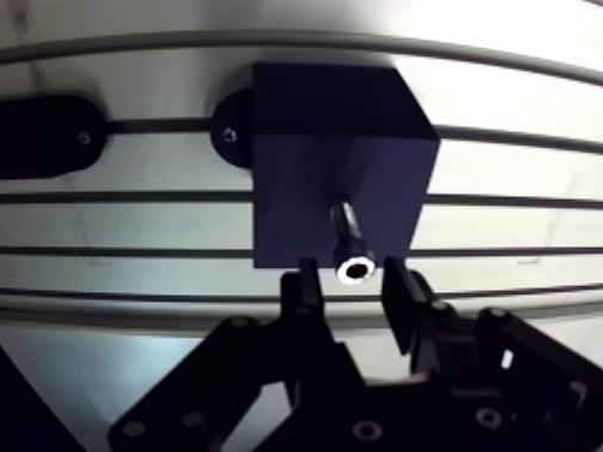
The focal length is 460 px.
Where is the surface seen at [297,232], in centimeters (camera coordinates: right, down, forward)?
(-0.2, 0.3, 20.3)

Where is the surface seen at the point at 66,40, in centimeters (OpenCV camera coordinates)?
(-12.1, -9.8, 20.5)

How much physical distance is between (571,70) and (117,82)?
26.1 cm

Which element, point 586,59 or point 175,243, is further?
point 175,243

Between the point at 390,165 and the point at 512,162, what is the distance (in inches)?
5.33

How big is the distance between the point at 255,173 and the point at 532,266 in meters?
0.271

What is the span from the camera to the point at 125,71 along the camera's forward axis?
0.708 feet

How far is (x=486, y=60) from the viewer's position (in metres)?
0.229

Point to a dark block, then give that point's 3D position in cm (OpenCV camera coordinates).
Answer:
[333,144], at (1.3, -3.1, 17.5)

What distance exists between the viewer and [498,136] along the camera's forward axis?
0.867 feet

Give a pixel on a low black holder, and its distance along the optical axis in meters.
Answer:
(24,136), 0.216 meters

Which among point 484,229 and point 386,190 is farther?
point 484,229

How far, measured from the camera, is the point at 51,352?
0.368 m

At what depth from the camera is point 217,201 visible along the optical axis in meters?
0.280

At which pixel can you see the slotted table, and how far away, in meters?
(556, 192), 0.292 meters

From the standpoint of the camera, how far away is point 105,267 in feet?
1.022

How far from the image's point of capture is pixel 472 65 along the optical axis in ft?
0.742

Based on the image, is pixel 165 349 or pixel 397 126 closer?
pixel 397 126

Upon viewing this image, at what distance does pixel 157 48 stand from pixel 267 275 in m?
0.177

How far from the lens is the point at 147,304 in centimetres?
34.4
